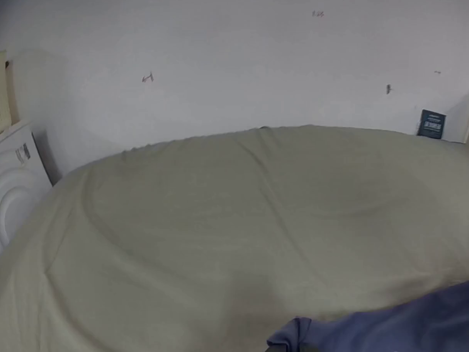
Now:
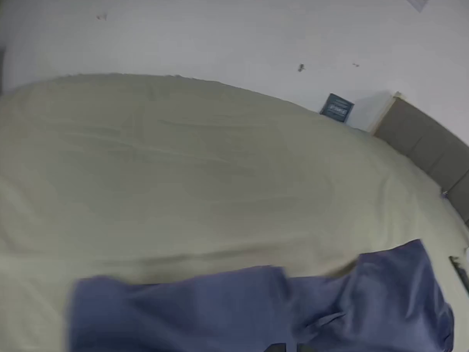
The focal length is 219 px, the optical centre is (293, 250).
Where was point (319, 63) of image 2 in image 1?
[402, 79]
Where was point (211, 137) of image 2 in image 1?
[369, 227]
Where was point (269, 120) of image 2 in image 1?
[397, 170]
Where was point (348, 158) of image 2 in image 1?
out of view
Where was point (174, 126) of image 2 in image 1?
[315, 216]
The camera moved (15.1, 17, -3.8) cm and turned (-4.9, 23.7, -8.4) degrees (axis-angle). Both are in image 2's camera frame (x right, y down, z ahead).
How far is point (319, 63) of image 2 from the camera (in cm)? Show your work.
In image 1: (402, 79)
Lens distortion: too large to triangulate
Depth: about 81.8 cm
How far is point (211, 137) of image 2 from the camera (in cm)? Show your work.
In image 1: (369, 227)
Lens distortion: too large to triangulate
Depth: about 38.7 cm
